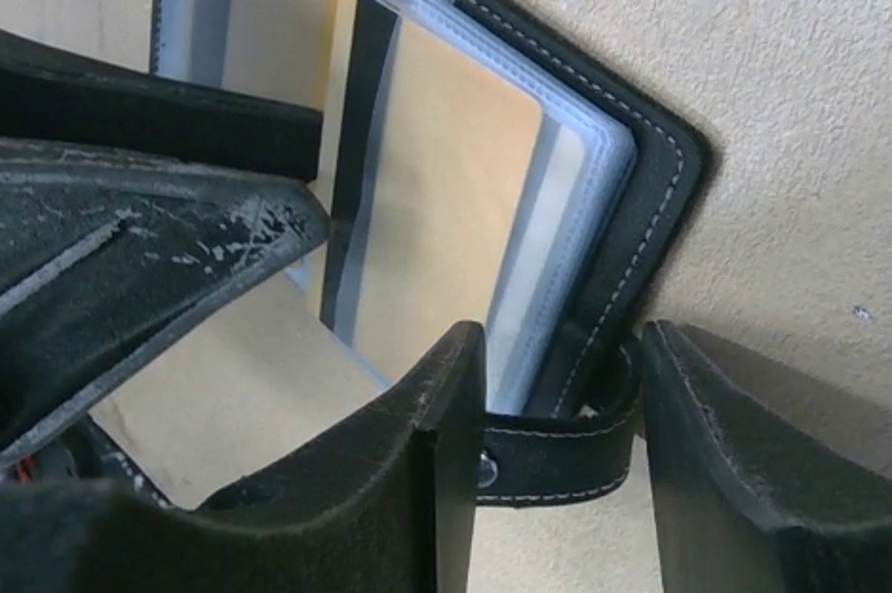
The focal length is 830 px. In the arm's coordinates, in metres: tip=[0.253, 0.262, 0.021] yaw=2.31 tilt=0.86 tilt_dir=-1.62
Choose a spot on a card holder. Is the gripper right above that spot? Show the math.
Card holder: at (581, 384)
Spot straight below the gripper: (583, 325)
Offset right in the picture ≈ -0.001 m
Offset up in the picture ≈ -0.013 m
Picture right, in the arm's axes = (cos(yaw), sin(yaw)) = (cos(2.31), sin(2.31)) = (-0.674, 0.739)
Picture up, in the arm's axes = (-sin(yaw), cos(yaw)) = (-0.739, -0.674)
Move = offset right * picture right + offset up * picture up = -0.001 * (-0.674, 0.739) + (-0.013) * (-0.739, -0.674) = (0.010, 0.008) m
Target = tip + move = (0.253, 0.262) + (0.010, 0.008) = (0.263, 0.270) m
Length of the move = sqrt(0.010^2 + 0.008^2) = 0.013 m
Lined up (within 0.02 m)? 0.013 < 0.02, so yes
